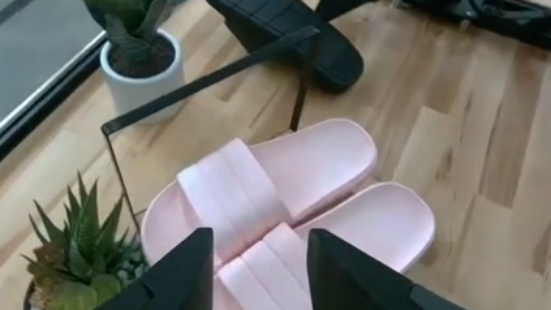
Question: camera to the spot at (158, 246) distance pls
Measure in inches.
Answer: 14.1

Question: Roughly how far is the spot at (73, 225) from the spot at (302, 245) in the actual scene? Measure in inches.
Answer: 7.4

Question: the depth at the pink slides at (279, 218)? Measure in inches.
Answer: 14.0

